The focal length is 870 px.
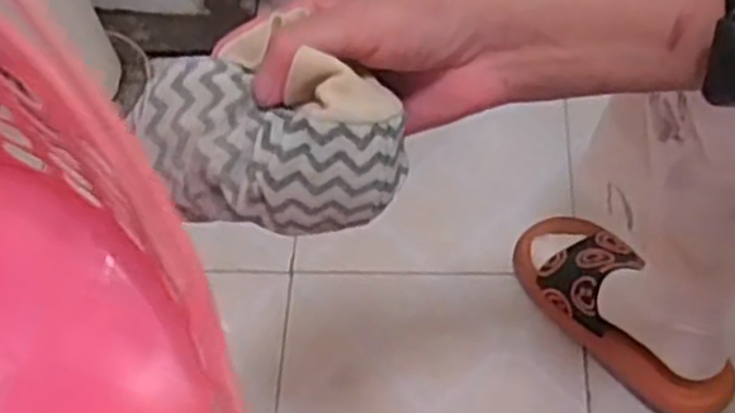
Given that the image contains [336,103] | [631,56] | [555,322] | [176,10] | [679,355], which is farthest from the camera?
[176,10]

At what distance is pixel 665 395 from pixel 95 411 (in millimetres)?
531

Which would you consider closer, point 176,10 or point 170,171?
point 170,171

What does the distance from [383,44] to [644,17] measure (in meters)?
0.11

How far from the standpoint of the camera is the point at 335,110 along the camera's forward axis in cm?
31.3

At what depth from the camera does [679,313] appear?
27.44 inches

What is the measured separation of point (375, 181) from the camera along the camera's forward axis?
1.083ft

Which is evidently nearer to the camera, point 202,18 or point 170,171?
point 170,171

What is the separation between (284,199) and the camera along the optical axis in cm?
32.6

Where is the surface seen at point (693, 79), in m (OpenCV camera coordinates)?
(0.137, -0.054, 0.358)

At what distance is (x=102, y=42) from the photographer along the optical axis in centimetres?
102.4

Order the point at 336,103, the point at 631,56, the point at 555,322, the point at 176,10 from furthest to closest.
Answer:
1. the point at 176,10
2. the point at 555,322
3. the point at 631,56
4. the point at 336,103

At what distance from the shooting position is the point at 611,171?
66.7cm

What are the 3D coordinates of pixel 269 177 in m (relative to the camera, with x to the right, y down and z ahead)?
(-0.036, -0.011, 0.320)

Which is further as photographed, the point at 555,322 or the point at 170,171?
the point at 555,322

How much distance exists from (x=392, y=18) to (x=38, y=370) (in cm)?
27.7

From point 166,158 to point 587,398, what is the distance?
0.60m

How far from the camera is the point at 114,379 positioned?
47.2cm

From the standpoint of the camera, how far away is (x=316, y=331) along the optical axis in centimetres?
85.8

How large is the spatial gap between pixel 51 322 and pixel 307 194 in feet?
0.70

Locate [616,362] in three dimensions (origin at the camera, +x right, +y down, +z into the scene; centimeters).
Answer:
(23.6, 14.9, 81.7)

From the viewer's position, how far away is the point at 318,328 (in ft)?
2.82

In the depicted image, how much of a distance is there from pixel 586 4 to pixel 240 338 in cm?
58.9
